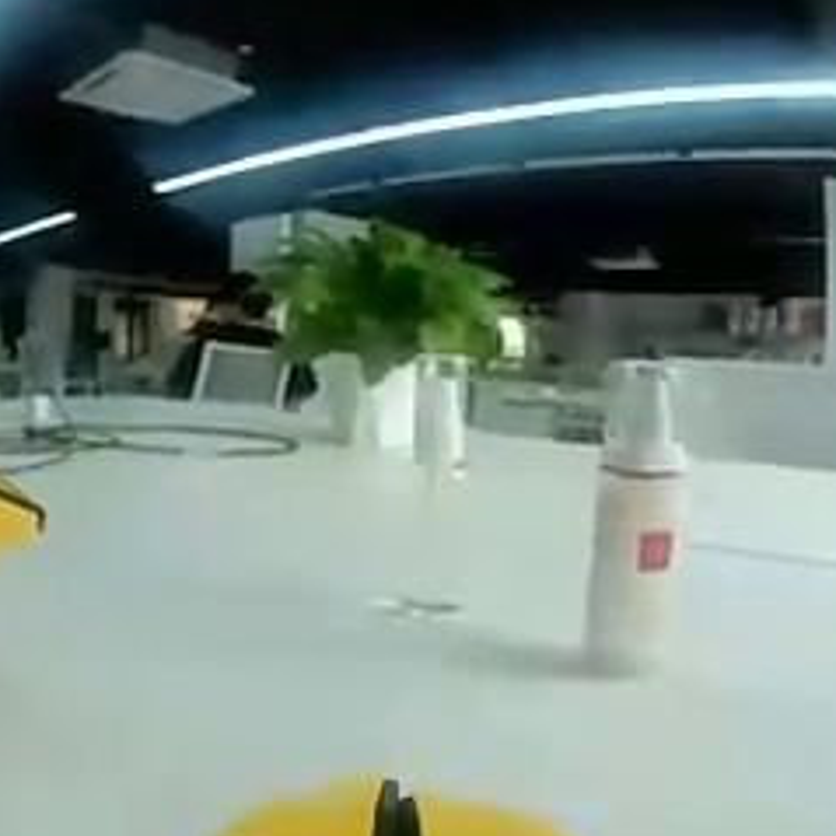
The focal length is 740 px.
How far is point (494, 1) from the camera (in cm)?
295.0
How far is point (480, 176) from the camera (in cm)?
502.7
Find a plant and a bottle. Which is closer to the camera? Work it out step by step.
Plant: at (390, 295), depth ≈ 93.8 cm
Bottle: at (645, 463), depth ≈ 28.1 cm
Compare the depths: 28.1 < 93.8
Closer: bottle
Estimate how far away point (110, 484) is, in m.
0.63
